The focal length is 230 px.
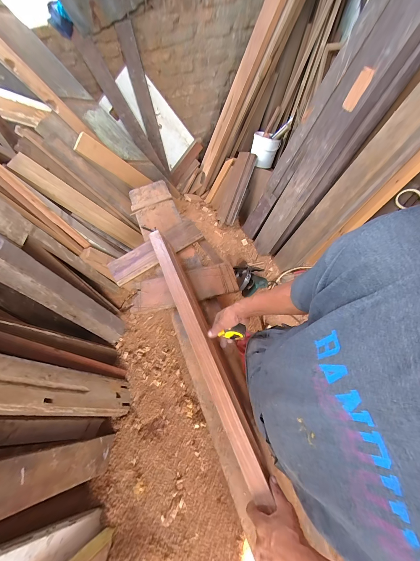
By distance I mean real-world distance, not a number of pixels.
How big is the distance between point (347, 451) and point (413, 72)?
1.34m

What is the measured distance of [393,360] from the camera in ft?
0.62

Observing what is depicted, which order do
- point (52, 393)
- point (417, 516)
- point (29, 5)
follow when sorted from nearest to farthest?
point (417, 516)
point (52, 393)
point (29, 5)

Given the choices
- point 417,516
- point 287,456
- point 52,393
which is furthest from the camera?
point 52,393

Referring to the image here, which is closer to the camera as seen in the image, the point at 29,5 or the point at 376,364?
the point at 376,364

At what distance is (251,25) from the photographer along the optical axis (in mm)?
1226

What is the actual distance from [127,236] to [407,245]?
1.37 m

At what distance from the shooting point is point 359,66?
101.2cm

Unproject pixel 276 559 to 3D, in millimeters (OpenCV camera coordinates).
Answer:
(121, 505, 424)

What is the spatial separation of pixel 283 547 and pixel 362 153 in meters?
1.30

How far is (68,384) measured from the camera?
2.686ft

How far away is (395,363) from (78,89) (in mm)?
1620

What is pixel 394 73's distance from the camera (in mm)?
891

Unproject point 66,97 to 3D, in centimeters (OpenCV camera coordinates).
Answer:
(-69.4, -88.0, 112.6)

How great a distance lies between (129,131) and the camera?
1.41 meters

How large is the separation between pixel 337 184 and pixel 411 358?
1196mm

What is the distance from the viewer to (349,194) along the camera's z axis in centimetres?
111.5

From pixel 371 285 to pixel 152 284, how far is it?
758 millimetres

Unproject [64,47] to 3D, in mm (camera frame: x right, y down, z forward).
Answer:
(-680, -1084, 1089)

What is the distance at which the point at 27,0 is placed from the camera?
111.2cm

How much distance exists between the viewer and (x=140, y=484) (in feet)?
2.77

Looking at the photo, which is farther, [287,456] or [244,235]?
[244,235]

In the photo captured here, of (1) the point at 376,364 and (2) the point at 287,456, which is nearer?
(1) the point at 376,364
